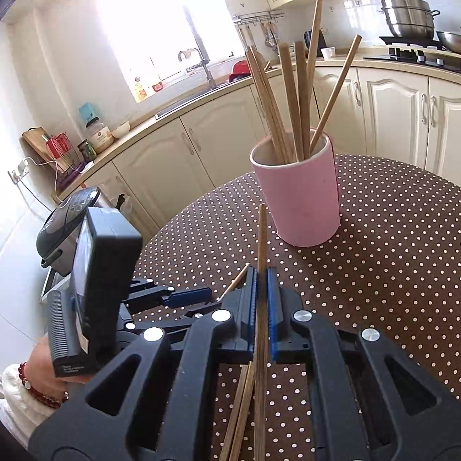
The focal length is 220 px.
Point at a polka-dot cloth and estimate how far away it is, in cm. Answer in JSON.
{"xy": [418, 263], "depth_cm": 17.9}
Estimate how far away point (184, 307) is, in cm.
23.3
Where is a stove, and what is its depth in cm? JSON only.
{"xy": [393, 55], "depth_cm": 71.9}
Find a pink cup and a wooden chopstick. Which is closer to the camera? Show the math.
Pink cup: at (300, 192), depth ≈ 19.3 cm
Wooden chopstick: at (355, 44), depth ≈ 13.3 cm
Compare the depths: 13.3 < 19.3
Closer: wooden chopstick
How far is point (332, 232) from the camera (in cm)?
24.2
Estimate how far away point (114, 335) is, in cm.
10.1
